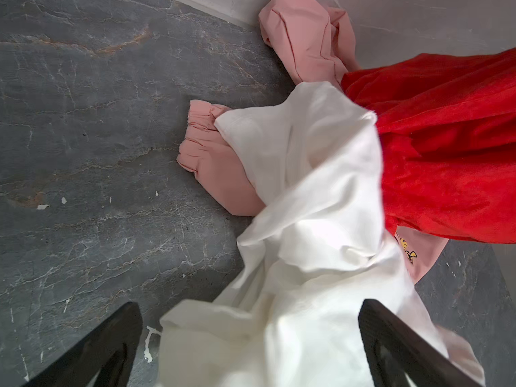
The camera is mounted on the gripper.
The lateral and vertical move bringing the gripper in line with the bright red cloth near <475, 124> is 21 centimetres right and 5 centimetres up.
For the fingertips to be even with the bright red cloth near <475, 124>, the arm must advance 14 centimetres.
